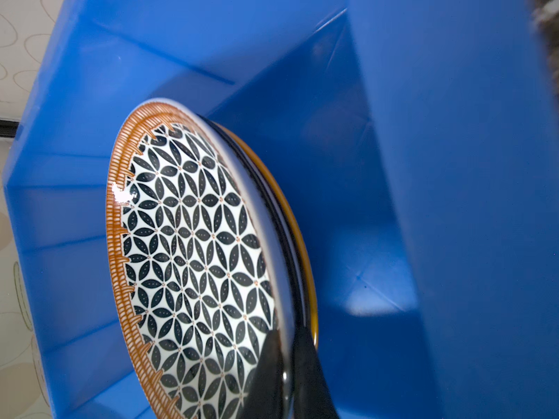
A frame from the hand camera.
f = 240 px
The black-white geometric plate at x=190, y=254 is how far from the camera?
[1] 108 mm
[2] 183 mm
2
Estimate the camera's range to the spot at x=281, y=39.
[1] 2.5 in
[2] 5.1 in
2
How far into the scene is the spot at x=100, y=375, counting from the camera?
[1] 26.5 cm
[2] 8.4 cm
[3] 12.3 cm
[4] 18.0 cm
1
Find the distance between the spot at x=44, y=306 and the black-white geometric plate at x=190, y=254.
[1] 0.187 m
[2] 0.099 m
1
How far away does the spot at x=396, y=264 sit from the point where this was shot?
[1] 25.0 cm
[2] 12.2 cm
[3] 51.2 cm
2
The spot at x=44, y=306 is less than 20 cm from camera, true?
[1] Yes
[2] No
2
